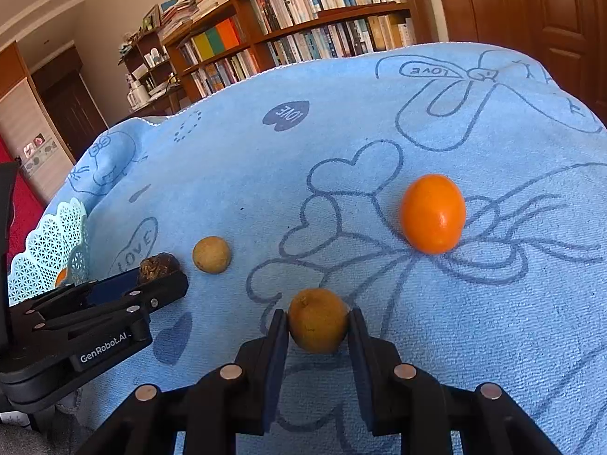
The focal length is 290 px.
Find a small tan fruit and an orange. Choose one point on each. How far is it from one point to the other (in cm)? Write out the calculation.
Small tan fruit: pixel (319, 316), depth ≈ 11.0 cm
Orange: pixel (432, 205), depth ≈ 12.9 cm
Gap across the image ≈ 7.2 cm
Depth gap = 12.9 − 11.0 = 1.9 cm
Distance = √(gap across the image² + depth gap²) = √(7.2² + 1.9²) = 7.4 cm
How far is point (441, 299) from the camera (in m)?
0.127
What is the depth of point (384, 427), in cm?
6.2
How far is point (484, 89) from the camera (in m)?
0.220
